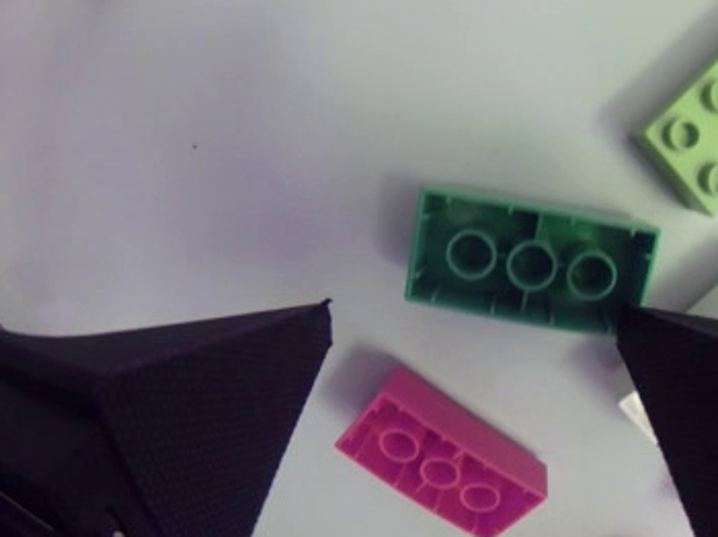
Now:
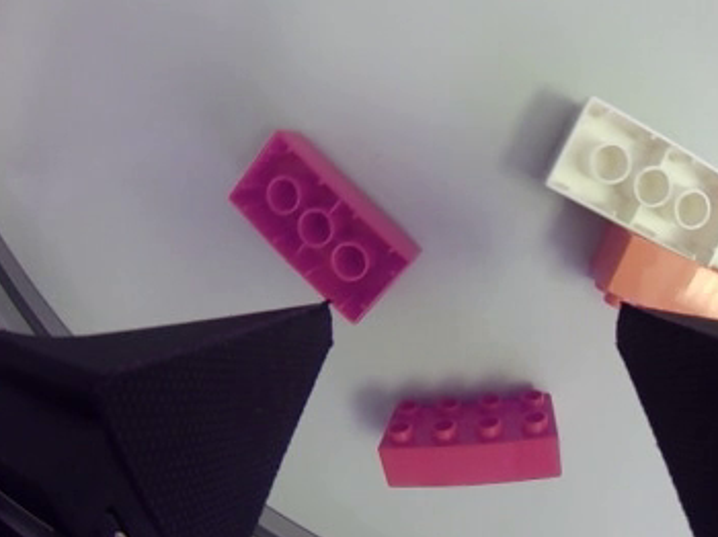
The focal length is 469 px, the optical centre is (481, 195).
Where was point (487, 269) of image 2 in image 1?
[607, 469]
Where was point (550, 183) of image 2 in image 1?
hidden
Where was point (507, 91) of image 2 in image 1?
hidden
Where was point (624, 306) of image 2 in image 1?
out of view
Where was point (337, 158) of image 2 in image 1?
[446, 387]
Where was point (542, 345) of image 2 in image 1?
[654, 515]
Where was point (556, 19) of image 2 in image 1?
[683, 224]
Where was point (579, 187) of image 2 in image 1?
hidden
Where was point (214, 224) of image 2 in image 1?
[310, 437]
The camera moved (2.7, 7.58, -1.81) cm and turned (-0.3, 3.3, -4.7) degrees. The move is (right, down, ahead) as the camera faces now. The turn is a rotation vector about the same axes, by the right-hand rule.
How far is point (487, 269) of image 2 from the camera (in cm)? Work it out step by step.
In image 1: (607, 469)
Lens distortion: too large to triangulate
Estimated depth ≈ 16.7 cm
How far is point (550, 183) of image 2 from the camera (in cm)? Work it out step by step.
In image 1: hidden, so can't triangulate
Estimated depth ≈ 14.0 cm
